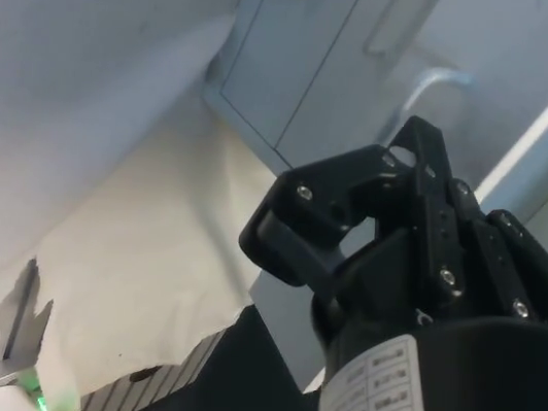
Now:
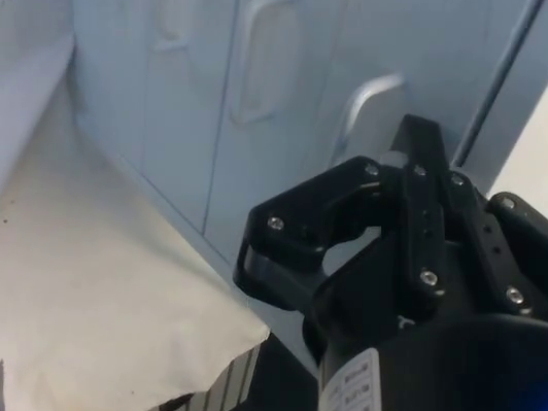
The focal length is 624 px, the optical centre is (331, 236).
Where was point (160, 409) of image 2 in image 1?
[130, 377]
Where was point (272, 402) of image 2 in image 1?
[220, 387]
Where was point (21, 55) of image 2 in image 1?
[195, 23]
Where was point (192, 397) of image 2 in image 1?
[158, 370]
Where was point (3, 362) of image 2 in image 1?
[53, 301]
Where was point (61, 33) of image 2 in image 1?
[228, 12]
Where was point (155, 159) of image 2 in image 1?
[298, 137]
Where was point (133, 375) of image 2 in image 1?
[130, 337]
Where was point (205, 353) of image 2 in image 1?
[189, 328]
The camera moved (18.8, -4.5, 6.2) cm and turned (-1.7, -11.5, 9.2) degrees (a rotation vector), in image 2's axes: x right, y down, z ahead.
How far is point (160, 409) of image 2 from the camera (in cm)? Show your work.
Same point in image 1: (130, 377)
Lens distortion: small
Without the rotation = (130, 377) rotated by (1.7, 11.5, -9.2) degrees = (284, 372)
Parallax in x = 284 − 160 = 124 px
Pixels from centre = 284 − 331 = -47 px
Depth = (focal length × move right − pixels from centre × move ahead) ÷ parallax = (624 × 18.8 − (-47) × 6.2) ÷ 124 = (11731.2 − (-291.4)) ÷ 124 = 12022.6 ÷ 124 = 97.0 cm
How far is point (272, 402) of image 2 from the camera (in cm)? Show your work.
Same point in image 1: (220, 387)
Lens distortion: small
Without the rotation = (220, 387) rotated by (1.7, 11.5, -9.2) degrees = (370, 371)
Parallax in x = 370 − 272 = 98 px
Pixels from centre = 370 − 331 = 39 px
Depth = (focal length × move right − pixels from centre × move ahead) ÷ parallax = (624 × 18.8 − 39 × 6.2) ÷ 98 = (11731.2 − 241.8) ÷ 98 = 11489.4 ÷ 98 = 117.2 cm
